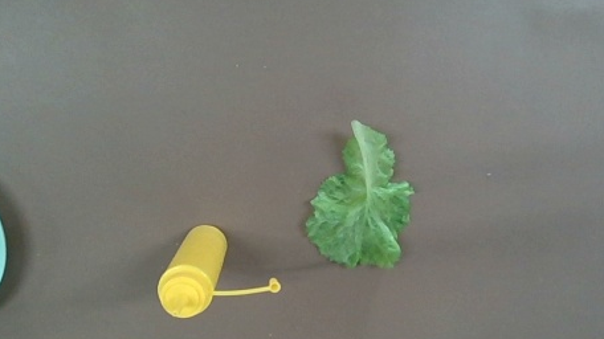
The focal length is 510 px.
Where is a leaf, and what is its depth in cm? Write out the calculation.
Pixel: (359, 215)
Edge pixels: (338, 262), (392, 153)
Apparent span = sqrt((392 - 338)^2 + (262 - 153)^2) = 122 px
Actual span: about 13.7 cm
Distance = focal length * actual span / apparent span = 510 * 13.7 / 122 = 57.3 cm
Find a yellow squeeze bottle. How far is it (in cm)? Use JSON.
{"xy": [190, 281], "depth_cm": 43.1}
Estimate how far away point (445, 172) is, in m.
0.581
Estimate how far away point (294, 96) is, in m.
0.547
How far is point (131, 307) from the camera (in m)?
0.589
